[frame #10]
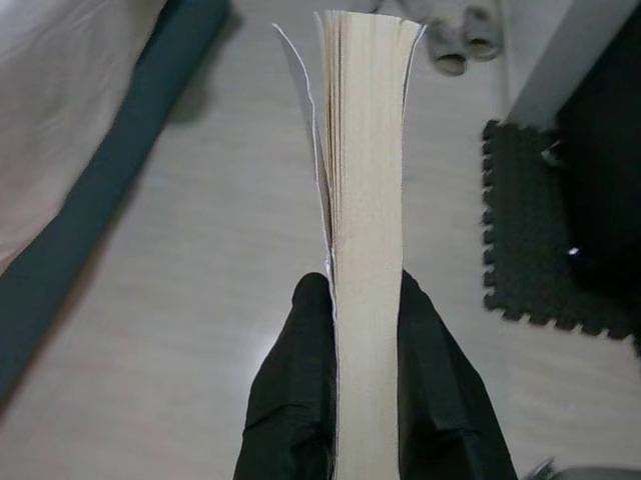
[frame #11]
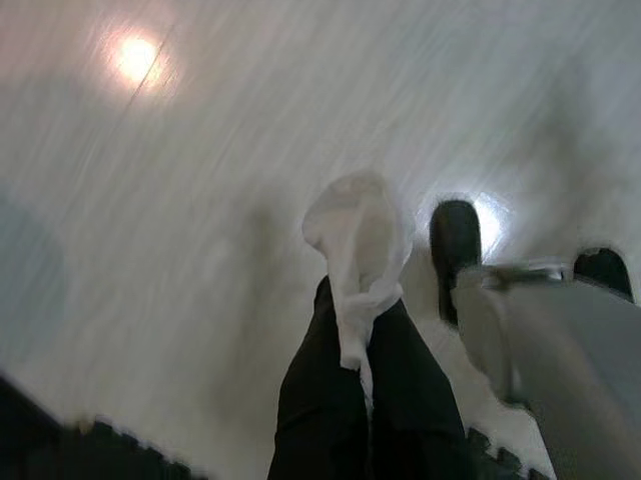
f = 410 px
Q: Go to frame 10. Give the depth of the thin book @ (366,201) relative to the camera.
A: Approx. 9.0 cm
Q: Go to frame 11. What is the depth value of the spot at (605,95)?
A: Approx. 56.8 cm
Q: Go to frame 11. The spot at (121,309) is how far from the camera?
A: Approx. 66.2 cm
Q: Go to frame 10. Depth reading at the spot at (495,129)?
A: Approx. 118.2 cm
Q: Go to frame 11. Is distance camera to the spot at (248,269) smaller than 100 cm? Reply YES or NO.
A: YES
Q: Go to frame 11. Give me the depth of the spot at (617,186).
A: Approx. 57.4 cm
